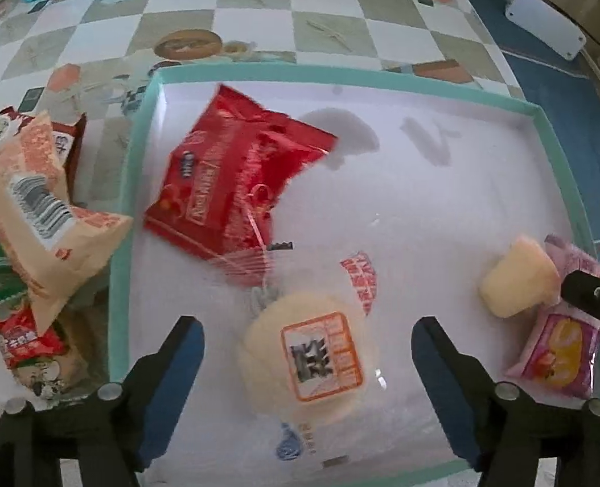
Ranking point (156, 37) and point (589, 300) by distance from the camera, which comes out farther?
point (156, 37)
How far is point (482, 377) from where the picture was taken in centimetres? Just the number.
7.7
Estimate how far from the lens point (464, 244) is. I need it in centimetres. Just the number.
20.1
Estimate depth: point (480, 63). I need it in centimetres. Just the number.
27.0
